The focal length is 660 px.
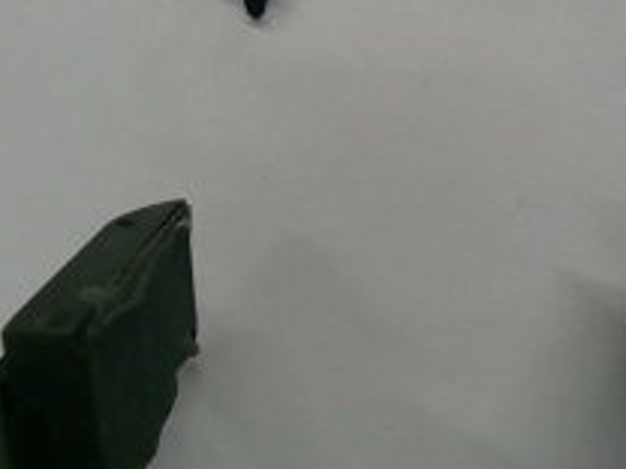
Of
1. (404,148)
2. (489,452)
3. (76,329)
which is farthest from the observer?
(404,148)

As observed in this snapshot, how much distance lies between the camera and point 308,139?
0.425 feet

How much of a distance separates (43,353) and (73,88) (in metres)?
0.091

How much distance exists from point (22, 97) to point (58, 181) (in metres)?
0.025

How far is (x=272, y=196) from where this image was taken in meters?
0.124

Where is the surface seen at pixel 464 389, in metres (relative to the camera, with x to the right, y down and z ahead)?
(0.025, 0.025, 0.106)

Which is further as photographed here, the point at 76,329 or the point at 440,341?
the point at 440,341

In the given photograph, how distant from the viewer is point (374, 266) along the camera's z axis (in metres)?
0.115

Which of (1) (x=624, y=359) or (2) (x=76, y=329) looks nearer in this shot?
(2) (x=76, y=329)

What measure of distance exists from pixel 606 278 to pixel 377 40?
0.228 feet

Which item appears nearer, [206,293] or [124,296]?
[124,296]

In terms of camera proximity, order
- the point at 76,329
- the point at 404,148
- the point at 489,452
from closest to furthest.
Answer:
the point at 76,329 < the point at 489,452 < the point at 404,148

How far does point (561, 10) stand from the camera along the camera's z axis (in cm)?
14.2

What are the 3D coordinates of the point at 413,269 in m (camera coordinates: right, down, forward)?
(0.018, 0.006, 0.114)

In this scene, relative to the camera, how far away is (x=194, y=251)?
122mm

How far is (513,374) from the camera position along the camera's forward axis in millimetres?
106

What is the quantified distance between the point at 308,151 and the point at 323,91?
0.016 metres

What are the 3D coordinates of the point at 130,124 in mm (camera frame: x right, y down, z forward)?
(-37, -23, 136)

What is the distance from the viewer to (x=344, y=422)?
0.106 m

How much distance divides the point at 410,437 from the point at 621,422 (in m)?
0.034

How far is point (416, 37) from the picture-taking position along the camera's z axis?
0.141 metres

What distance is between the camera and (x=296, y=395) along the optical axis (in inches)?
4.27

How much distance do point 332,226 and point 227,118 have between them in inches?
1.34
